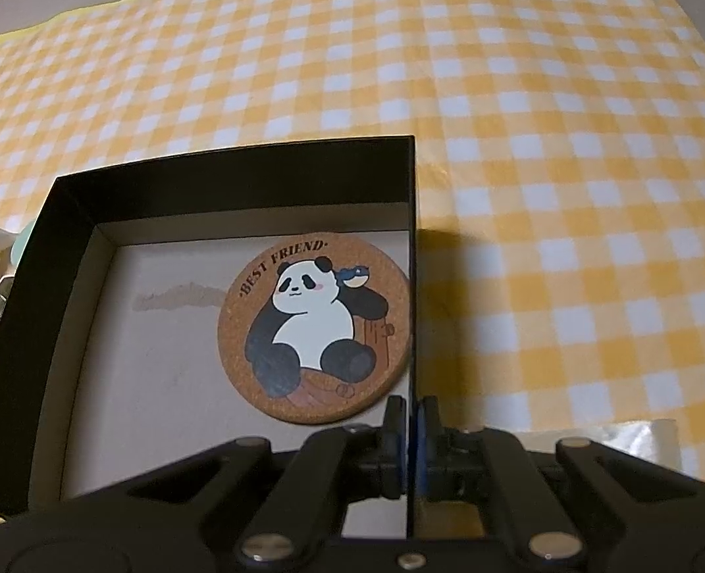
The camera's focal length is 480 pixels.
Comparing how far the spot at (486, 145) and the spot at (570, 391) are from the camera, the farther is the spot at (486, 145).
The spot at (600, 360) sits 20.7 centimeters from the camera.
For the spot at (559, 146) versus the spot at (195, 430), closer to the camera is the spot at (195, 430).
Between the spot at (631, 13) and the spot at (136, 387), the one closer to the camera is the spot at (136, 387).
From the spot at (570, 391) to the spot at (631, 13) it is 35.7 centimeters.
